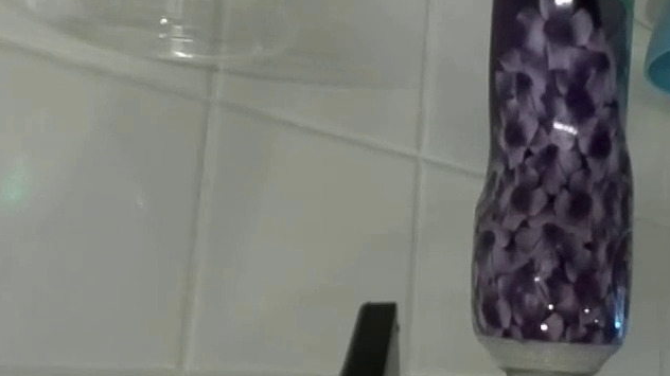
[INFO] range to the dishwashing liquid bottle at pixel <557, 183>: 0.211 metres.
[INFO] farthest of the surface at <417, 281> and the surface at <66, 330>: The surface at <417, 281>.
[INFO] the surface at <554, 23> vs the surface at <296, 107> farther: The surface at <296, 107>.
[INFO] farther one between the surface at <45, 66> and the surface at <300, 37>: The surface at <300, 37>.
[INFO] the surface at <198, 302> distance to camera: 0.319 metres.
